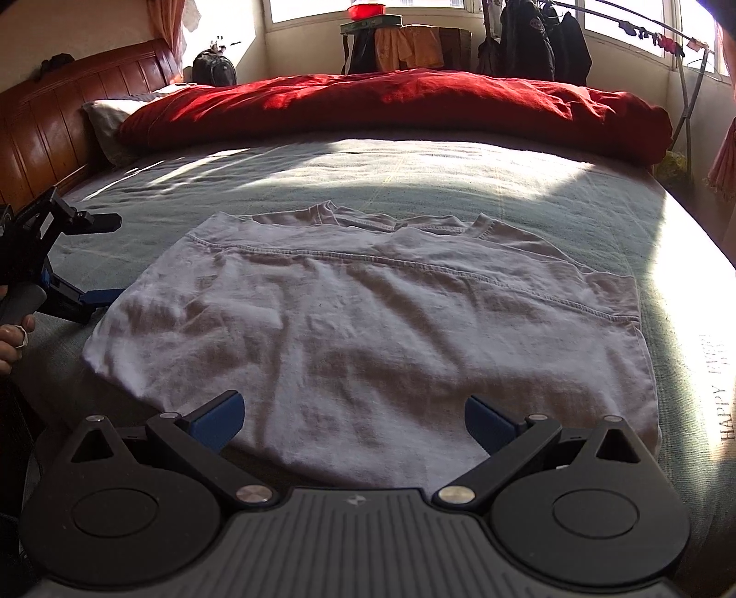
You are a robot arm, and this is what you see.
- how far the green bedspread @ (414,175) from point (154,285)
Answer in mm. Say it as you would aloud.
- three hundred seventy-eight millimetres
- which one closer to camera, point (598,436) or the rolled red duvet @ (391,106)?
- point (598,436)
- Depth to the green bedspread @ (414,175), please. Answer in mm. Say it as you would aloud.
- four hundred seventy-three millimetres
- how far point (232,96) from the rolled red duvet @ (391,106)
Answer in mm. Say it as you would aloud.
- five hundred thirty-seven millimetres
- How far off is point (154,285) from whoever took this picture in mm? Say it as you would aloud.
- three hundred four millimetres
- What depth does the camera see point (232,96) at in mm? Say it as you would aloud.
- eight hundred sixty-four millimetres
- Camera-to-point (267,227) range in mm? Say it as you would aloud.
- three hundred sixty-nine millimetres
